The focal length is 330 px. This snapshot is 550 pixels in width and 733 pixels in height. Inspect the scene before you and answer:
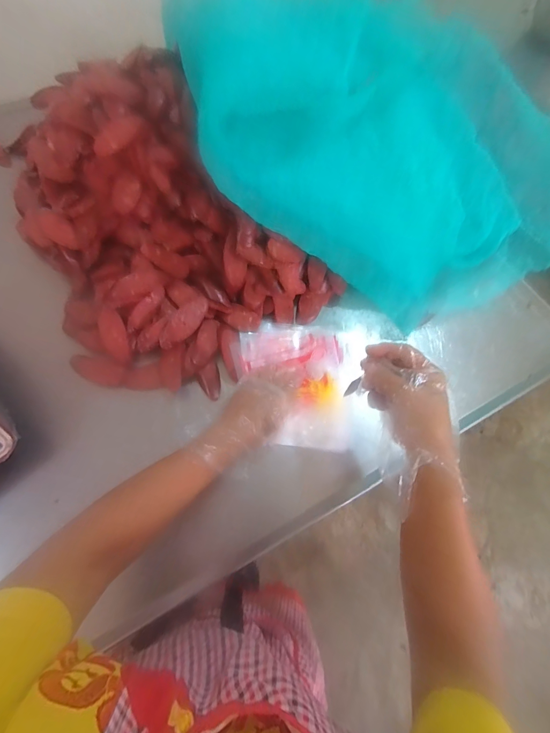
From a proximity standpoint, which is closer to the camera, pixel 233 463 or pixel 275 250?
pixel 233 463

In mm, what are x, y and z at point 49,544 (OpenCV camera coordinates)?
(-194, 153, 287)

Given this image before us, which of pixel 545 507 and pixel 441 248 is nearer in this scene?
pixel 441 248

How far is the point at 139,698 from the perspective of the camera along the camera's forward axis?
0.221 meters

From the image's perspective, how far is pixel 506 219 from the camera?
59.1 cm

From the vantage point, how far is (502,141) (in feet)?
2.114

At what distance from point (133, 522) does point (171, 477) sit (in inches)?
2.27

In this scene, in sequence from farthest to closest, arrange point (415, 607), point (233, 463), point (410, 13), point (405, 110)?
point (410, 13)
point (405, 110)
point (233, 463)
point (415, 607)

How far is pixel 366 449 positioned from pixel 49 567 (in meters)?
0.381

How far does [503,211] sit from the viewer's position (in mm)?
590

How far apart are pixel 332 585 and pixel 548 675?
907 mm

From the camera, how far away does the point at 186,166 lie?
1.651ft

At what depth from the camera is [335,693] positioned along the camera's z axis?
3.468 feet

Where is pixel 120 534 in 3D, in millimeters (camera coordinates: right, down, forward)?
(-145, 158, 313)

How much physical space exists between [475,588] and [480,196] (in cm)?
58.1

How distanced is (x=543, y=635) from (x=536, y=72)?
193.9 centimetres

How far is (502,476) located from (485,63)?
53.00 inches

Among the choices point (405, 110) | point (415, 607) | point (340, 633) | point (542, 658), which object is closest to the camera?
point (415, 607)

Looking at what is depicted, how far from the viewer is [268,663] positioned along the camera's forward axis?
26.7 cm

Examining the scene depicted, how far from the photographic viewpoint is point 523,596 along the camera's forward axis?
122.6 centimetres

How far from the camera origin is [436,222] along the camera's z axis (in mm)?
501

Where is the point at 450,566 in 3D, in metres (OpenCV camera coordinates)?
(0.164, 0.187, 0.312)

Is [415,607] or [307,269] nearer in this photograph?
[415,607]
